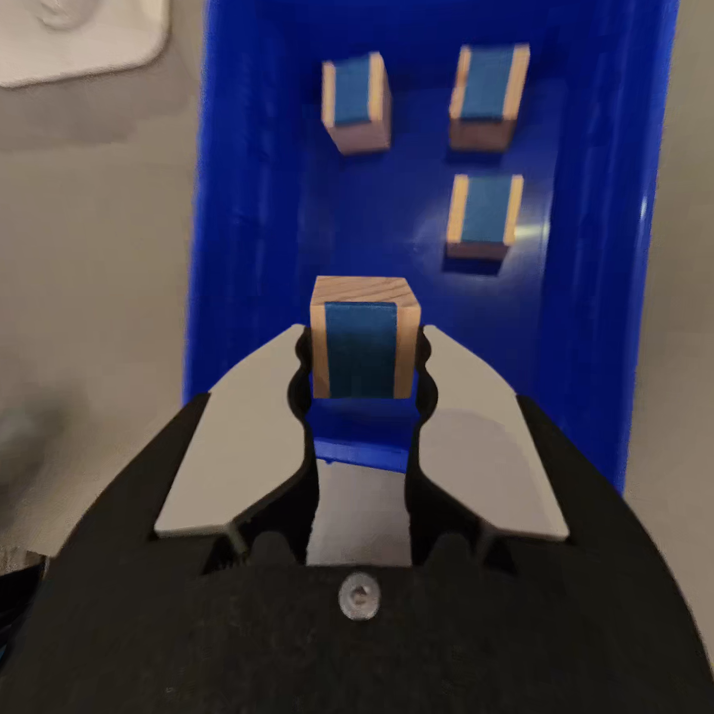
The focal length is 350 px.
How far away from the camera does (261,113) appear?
222 millimetres

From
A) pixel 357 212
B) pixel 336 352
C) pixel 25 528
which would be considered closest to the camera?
pixel 336 352

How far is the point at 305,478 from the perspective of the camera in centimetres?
7.1

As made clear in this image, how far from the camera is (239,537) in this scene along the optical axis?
63 mm

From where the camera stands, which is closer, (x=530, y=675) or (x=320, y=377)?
(x=530, y=675)

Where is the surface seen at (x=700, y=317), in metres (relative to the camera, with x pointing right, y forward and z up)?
(0.213, 0.210, 0.025)

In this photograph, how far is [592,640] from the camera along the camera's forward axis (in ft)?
0.147

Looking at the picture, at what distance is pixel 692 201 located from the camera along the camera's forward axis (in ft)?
0.686

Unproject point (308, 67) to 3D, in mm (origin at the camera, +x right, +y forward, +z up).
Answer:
(-36, 256, 213)

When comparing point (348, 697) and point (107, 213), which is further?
point (107, 213)

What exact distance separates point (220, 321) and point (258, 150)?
0.114 m

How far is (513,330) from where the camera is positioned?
23.8 cm

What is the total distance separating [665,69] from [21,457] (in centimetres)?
57.6

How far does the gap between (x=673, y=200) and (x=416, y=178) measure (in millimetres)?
163

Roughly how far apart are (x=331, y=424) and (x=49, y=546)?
0.354 meters

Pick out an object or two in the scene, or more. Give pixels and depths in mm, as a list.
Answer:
- wooden cube (362, 340): 126 mm
- blue bin (259, 210): 230 mm

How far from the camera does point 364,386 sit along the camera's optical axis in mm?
134

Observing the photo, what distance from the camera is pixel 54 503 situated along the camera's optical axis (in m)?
0.366
